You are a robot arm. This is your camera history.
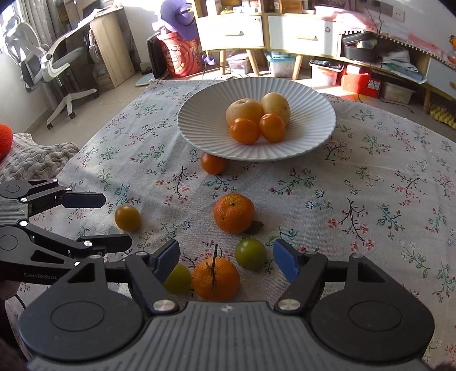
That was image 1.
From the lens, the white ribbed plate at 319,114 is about 252 mm away.
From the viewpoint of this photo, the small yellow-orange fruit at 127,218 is 206 mm away.
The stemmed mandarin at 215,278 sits 150 mm from the camera.
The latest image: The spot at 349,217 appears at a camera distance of 188 mm.
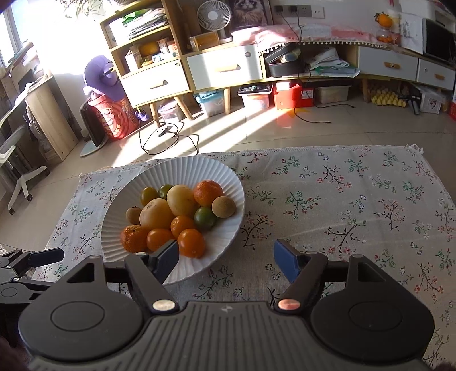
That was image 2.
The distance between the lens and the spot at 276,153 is 357 mm.
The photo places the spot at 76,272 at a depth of 64 mm.
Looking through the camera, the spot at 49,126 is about 1235 mm away.
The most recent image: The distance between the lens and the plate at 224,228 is 243 mm.
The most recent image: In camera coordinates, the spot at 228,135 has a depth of 1033 mm.
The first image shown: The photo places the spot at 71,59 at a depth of 1089 mm.
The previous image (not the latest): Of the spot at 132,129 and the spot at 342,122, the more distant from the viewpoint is the spot at 132,129.
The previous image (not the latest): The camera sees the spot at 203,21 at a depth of 885 mm.
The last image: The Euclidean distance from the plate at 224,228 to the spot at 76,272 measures 188 mm.
